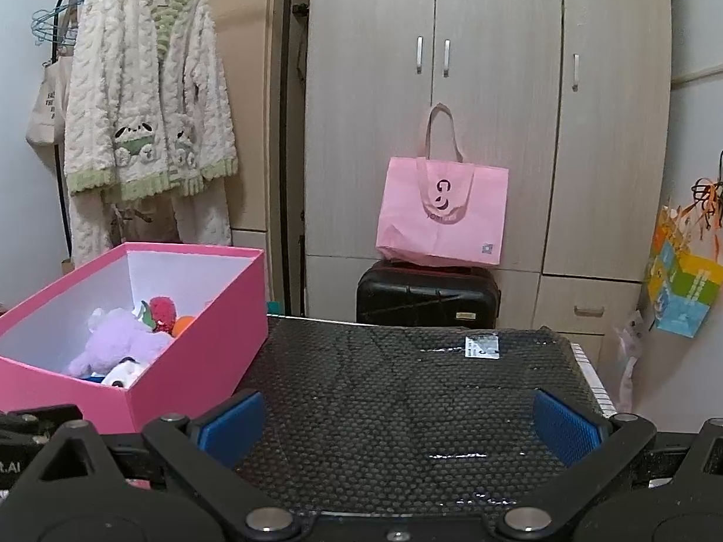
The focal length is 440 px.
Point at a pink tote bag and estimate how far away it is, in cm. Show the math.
Pixel: (441, 209)
Edges: (385, 179), (507, 193)
Span in the image = sqrt((507 - 385)**2 + (193 - 179)**2) = 123 px
Actual span ~ 31.4 cm
Depth = focal length * actual span / span in the image = 440 * 31.4 / 123 = 112.3 cm
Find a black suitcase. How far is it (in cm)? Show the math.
Pixel: (395, 291)
Edges: (357, 290), (499, 301)
Span in the image = sqrt((499 - 357)**2 + (301 - 290)**2) = 142 px
Actual span ~ 35.5 cm
Depth = focal length * actual span / span in the image = 440 * 35.5 / 142 = 110.0 cm
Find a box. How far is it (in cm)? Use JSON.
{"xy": [40, 352], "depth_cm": 32.9}
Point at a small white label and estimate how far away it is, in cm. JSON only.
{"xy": [483, 347], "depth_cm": 51.1}
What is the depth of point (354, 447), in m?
0.356
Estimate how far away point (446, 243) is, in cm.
107.5
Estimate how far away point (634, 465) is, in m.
0.070
